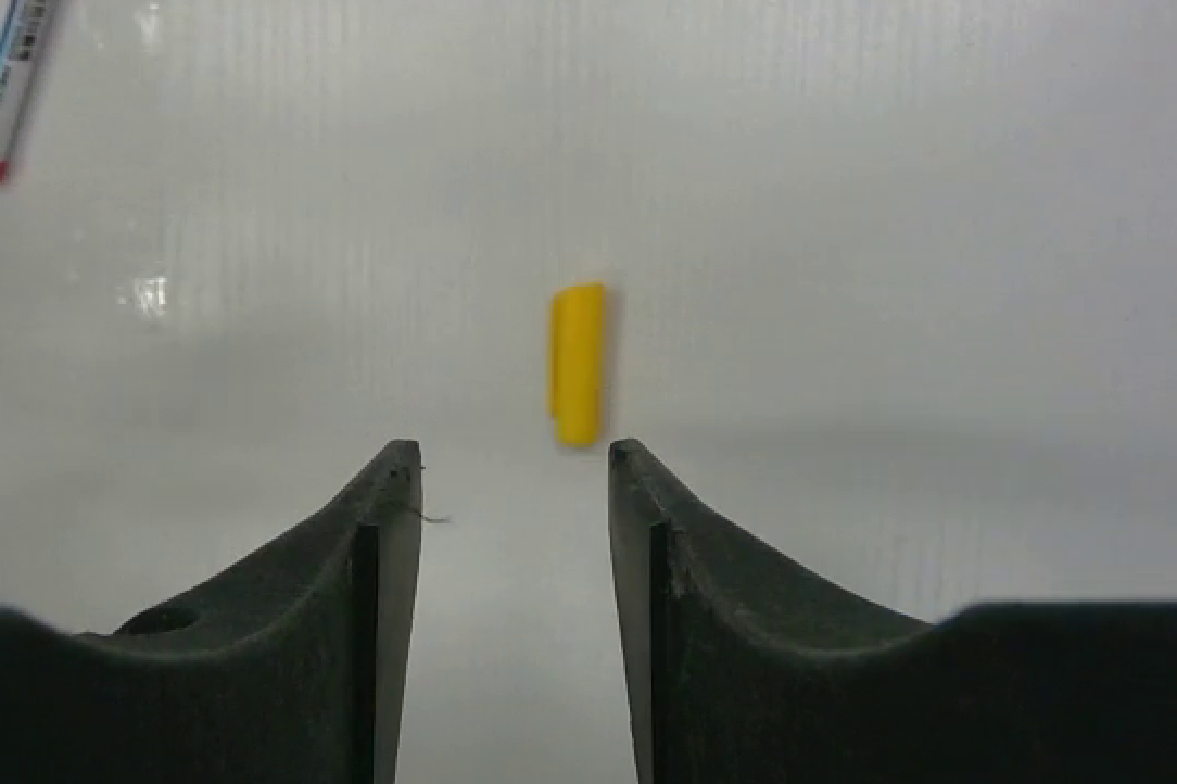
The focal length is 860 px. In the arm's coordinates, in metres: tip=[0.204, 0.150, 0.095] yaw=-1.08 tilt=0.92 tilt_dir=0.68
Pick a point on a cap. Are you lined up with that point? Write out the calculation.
Cap: pixel (576, 363)
Where the gripper would land if lowered straight down: (583, 430)
Gap right in the picture ≈ -0.002 m
Gap up in the picture ≈ 0.017 m
Picture right, in the arm's axes = (cos(yaw), sin(yaw)) = (cos(-1.08), sin(-1.08)) = (0.471, -0.882)
Picture up, in the arm's axes = (-sin(yaw), cos(yaw)) = (0.882, 0.471)
Move = gap right × picture right + gap up × picture up = -0.002 × (0.471, -0.882) + 0.017 × (0.882, 0.471) = (0.014, 0.010) m
Target = tip + move = (0.204, 0.150) + (0.014, 0.010) = (0.218, 0.160) m
Distance to move = √(0.014² + 0.010²) = 0.017 m
Lined up (within 0.02 m)? 0.017 < 0.02, so yes
